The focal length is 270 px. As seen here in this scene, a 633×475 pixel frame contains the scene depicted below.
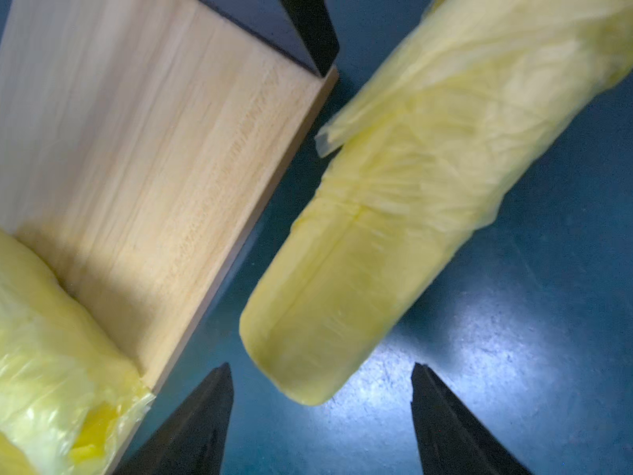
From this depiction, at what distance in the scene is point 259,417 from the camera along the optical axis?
0.149m

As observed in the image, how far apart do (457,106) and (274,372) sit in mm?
92

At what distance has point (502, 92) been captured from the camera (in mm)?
64

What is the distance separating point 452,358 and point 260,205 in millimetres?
111

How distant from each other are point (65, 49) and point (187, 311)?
0.156 metres

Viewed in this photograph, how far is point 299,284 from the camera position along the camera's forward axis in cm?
8.5

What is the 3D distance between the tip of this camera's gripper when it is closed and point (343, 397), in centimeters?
4.9

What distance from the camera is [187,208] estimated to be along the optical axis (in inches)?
5.53

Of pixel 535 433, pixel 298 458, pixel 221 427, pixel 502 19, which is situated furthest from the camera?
pixel 298 458

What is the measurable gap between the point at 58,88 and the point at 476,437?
242 millimetres

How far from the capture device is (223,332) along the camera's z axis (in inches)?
5.90

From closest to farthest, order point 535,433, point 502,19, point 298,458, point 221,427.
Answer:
point 502,19 < point 221,427 < point 535,433 < point 298,458

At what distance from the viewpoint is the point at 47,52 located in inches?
6.03

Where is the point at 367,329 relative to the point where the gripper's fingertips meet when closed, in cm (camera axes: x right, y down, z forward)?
(1.6, -2.3, -1.4)

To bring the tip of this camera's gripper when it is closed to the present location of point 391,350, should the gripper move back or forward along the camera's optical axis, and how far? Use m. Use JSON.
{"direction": "forward", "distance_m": 0.030}

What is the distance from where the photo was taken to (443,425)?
71 millimetres

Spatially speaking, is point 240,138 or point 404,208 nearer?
point 404,208

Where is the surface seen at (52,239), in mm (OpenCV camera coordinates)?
(-167, 1, 166)

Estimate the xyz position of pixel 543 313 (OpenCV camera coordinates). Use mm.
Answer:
(91, 29, 108)

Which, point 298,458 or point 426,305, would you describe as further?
point 298,458

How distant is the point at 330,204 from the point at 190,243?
3.78 inches

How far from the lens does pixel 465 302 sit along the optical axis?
11.6 cm

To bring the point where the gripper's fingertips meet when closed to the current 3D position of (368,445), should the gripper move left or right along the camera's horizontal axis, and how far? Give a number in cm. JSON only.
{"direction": "right", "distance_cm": 2.6}

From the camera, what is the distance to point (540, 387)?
0.365ft

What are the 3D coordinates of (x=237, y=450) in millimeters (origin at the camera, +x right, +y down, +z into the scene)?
(-46, 115, 155)

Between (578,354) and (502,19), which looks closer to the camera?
(502,19)

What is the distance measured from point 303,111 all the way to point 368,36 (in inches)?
1.61
